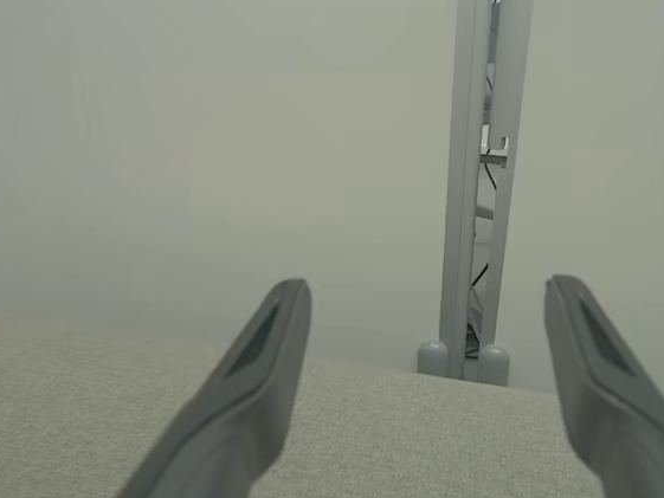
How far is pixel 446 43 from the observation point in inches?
23.07

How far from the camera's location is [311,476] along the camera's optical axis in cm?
30.7

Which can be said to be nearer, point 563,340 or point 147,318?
point 563,340

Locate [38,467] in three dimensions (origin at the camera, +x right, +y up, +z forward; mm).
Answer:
(-149, -112, 322)

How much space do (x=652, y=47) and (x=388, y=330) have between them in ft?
1.378

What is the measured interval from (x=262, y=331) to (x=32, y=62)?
0.752 meters

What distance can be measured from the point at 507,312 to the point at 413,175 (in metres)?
0.192

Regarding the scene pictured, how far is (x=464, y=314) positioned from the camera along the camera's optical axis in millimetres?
671

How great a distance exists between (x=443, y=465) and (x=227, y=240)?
468mm

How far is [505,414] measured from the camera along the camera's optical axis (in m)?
0.355

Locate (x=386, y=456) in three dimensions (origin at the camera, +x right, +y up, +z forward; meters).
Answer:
(0.030, -0.115, 0.322)

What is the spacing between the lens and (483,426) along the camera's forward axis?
1.135 ft

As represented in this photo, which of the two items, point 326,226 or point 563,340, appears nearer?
point 563,340

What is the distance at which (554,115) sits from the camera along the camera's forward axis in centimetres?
57.4

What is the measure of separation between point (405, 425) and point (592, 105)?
39.5 centimetres

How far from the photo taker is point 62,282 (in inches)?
31.95

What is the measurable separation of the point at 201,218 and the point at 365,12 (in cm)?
30.6

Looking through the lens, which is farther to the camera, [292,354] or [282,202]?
[282,202]

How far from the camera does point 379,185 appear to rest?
65.1 cm

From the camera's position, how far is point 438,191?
0.634 metres

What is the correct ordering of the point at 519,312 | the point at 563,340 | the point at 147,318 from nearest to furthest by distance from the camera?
the point at 563,340 → the point at 519,312 → the point at 147,318

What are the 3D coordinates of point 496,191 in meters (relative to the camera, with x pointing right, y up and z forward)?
(0.178, 0.063, 0.617)

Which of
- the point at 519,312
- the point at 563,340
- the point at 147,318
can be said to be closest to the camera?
the point at 563,340
